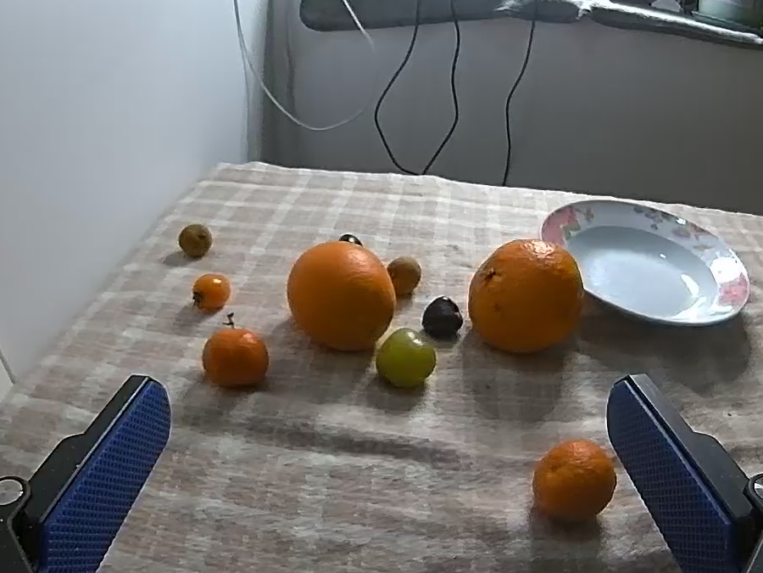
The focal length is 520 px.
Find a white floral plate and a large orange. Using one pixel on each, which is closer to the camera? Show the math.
White floral plate: pixel (656, 266), depth ≈ 40.1 cm
Large orange: pixel (525, 297), depth ≈ 29.6 cm
Compare the depths: 29.6 < 40.1
Answer: large orange
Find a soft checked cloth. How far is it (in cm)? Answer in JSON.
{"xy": [336, 519], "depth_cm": 21.1}
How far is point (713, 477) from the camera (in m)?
0.065
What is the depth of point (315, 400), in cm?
27.6
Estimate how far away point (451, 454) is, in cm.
24.5
